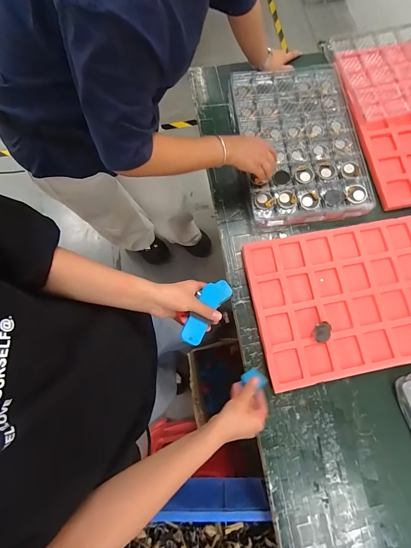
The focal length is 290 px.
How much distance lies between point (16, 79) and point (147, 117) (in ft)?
0.957

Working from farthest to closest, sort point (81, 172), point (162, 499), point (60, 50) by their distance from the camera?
point (81, 172) → point (60, 50) → point (162, 499)

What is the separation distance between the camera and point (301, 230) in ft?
2.327

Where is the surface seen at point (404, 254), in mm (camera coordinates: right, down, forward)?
(482, -50, 658)

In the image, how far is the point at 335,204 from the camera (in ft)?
2.209

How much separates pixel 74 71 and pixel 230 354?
1082mm

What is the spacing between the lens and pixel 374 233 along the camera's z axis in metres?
0.673

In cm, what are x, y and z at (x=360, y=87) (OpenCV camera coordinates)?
(43.7, -52.2, 74.5)

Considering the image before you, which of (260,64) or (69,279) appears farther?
(260,64)

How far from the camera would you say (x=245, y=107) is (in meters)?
0.746

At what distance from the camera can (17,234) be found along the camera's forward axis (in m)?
0.364

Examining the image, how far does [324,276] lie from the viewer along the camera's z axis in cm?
66.1

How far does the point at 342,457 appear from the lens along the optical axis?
59.4cm

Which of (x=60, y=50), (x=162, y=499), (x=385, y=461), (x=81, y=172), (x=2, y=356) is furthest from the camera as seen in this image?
(x=81, y=172)

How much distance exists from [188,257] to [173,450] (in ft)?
3.619

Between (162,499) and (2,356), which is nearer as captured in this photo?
(2,356)

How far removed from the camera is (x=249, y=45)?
71.9cm

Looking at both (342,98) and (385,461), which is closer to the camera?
(385,461)

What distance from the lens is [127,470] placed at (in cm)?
42.7

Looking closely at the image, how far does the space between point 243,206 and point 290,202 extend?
11.8cm

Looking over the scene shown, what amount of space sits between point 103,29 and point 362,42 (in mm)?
812

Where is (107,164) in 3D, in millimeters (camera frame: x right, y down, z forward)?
(-168, -195, 513)

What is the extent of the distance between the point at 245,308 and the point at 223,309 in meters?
0.677
